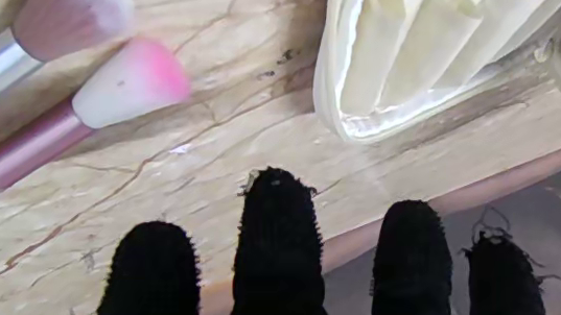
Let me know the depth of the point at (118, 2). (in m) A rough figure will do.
0.15
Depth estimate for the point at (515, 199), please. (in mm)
678
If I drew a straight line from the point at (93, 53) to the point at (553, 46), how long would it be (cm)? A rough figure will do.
22
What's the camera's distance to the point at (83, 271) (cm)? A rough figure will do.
34
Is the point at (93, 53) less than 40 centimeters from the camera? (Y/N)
Y
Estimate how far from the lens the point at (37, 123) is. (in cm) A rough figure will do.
19
